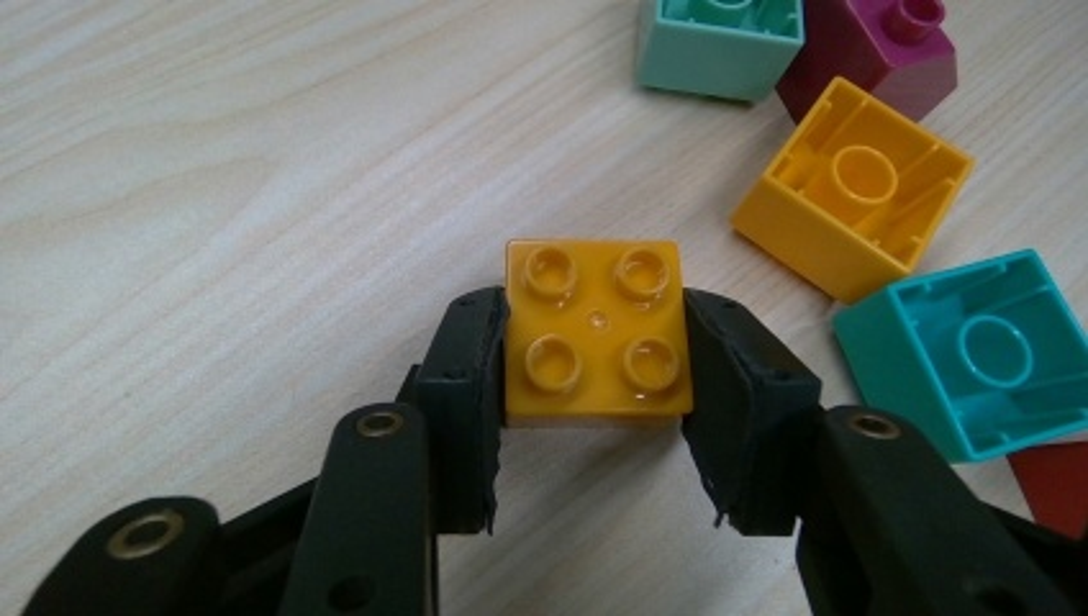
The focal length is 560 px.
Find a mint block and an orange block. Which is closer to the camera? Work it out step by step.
Mint block: at (717, 44), depth ≈ 11.8 cm
Orange block: at (594, 332), depth ≈ 8.9 cm
Compare the depths: 8.9 < 11.8
Closer: orange block
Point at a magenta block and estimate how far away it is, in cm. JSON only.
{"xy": [886, 60], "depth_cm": 10.8}
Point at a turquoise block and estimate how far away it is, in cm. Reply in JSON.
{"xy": [986, 352], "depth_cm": 10.1}
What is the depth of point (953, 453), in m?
0.093
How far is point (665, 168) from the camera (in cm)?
13.1
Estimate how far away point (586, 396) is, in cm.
8.5
